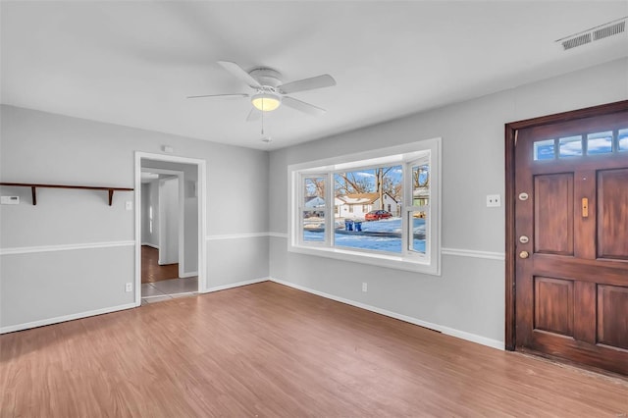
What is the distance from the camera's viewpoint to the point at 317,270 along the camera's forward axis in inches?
187

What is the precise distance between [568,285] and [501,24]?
2234 mm

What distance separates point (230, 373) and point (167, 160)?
3.34 meters

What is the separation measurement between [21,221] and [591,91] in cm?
584

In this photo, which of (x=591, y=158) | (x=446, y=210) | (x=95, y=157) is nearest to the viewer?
(x=591, y=158)

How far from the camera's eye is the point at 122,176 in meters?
4.02

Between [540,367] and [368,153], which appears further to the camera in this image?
[368,153]

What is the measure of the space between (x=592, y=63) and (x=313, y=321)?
365cm

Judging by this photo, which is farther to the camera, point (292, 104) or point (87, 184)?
point (87, 184)

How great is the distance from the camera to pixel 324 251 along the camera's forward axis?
464cm

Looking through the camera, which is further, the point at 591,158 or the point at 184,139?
the point at 184,139

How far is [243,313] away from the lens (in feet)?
12.7

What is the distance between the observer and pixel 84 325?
3.46 metres

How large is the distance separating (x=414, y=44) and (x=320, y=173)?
10.1 ft

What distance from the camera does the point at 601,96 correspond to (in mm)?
2350

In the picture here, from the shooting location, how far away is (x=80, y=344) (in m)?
2.95

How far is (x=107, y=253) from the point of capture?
153 inches

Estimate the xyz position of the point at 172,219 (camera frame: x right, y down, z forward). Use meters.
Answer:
(-3.55, 0.26, 7.21)

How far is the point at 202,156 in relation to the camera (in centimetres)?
479

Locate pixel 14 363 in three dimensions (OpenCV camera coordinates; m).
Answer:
(-2.67, 1.38, 2.57)

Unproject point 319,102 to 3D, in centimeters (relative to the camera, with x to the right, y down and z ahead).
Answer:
(6, -116, 315)

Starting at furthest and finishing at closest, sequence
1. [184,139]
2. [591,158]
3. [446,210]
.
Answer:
1. [184,139]
2. [446,210]
3. [591,158]

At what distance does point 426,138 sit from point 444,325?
7.04 feet
